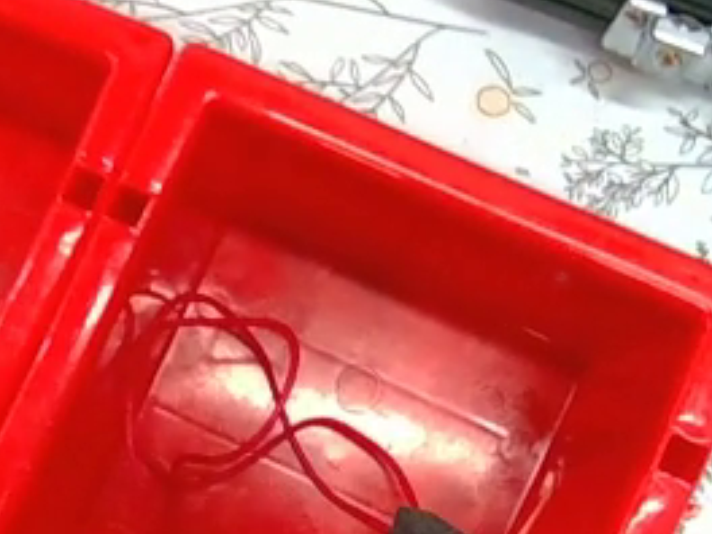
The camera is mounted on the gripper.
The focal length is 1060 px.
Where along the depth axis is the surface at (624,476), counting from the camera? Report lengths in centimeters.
About 20.8 cm.
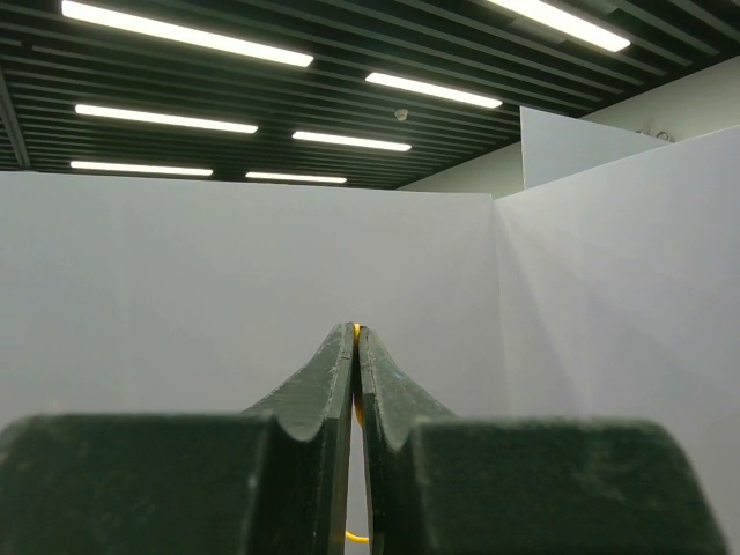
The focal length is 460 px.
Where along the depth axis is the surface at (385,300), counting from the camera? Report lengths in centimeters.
About 92.6 cm.
